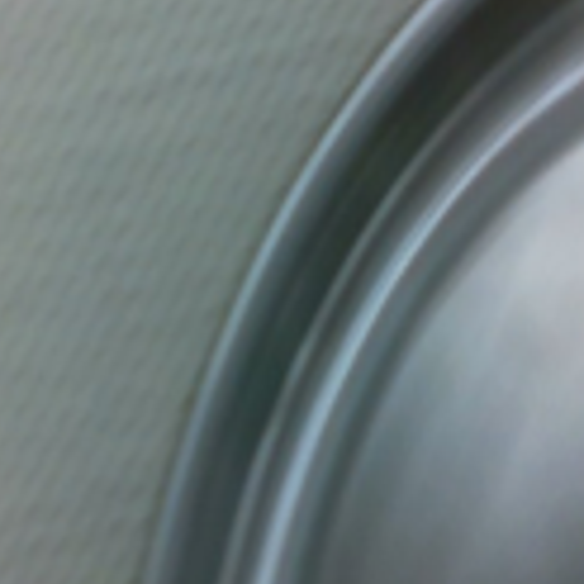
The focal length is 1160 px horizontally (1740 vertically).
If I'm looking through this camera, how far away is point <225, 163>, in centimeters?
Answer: Around 13.9 centimeters.
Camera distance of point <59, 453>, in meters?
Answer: Around 0.139 meters.
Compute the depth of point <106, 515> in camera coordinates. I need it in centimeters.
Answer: Around 14.0 centimeters.
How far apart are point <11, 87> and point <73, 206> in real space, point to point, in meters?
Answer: Around 0.012 meters.
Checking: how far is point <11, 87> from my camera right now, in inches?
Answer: Around 5.4 inches.
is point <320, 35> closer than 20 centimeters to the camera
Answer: Yep.
